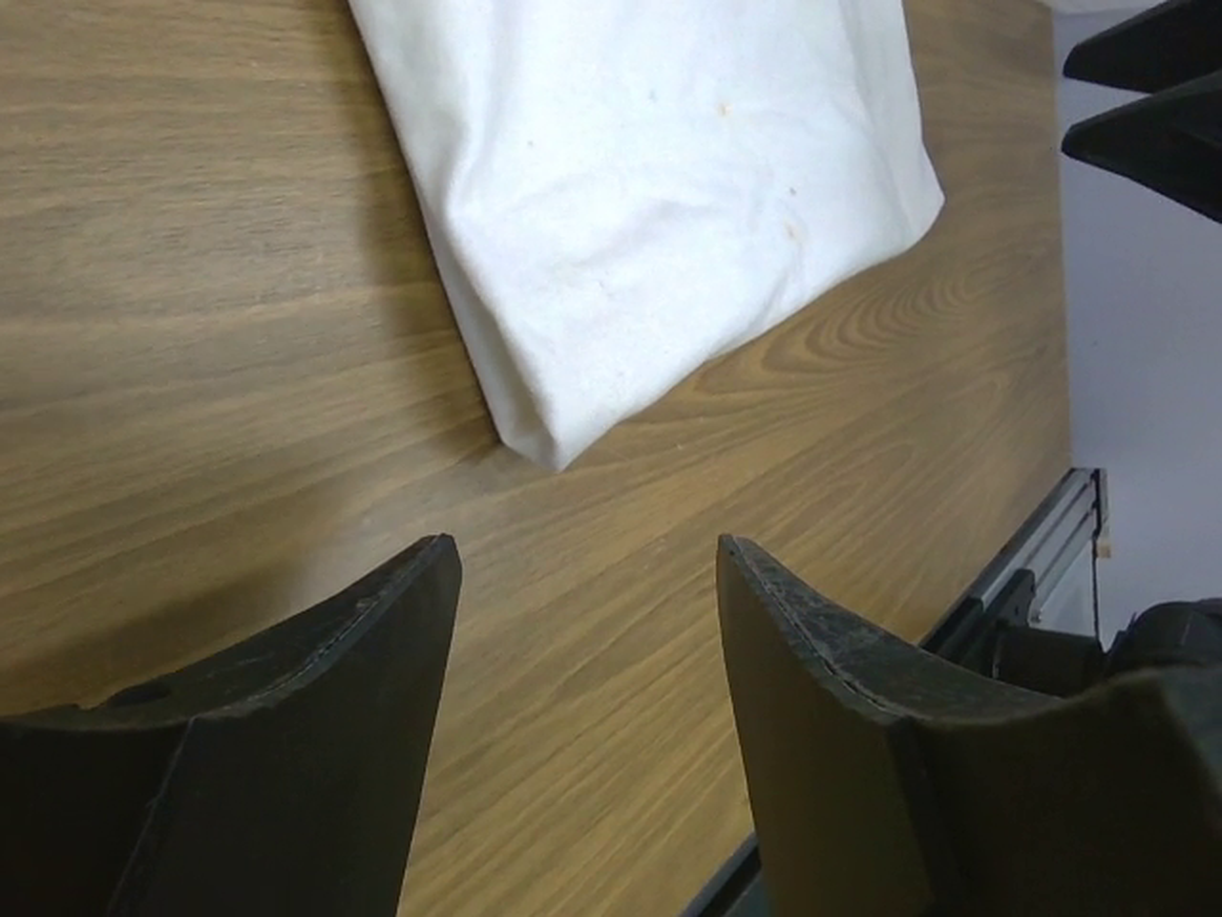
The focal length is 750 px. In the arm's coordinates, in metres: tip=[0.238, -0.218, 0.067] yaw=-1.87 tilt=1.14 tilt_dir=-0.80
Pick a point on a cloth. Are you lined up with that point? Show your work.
Cloth: at (652, 176)
Where the gripper would land, going straight down: (430, 539)
Error right in the image ≈ 0.062 m
Error up in the image ≈ 0.106 m
Image right, in the arm's axes = (cos(yaw), sin(yaw)) = (cos(-1.87), sin(-1.87)) = (-0.295, -0.956)
Image up, in the arm's axes = (-sin(yaw), cos(yaw)) = (0.956, -0.295)
Move = error right × image right + error up × image up = 0.062 × (-0.295, -0.956) + 0.106 × (0.956, -0.295) = (0.083, -0.091) m
Target = tip + move = (0.238, -0.218) + (0.083, -0.091) = (0.321, -0.309) m
Distance to move = √(0.083² + (-0.091)²) = 0.123 m
Lined up (within 0.02 m)? 0.123 ≥ 0.02, so no
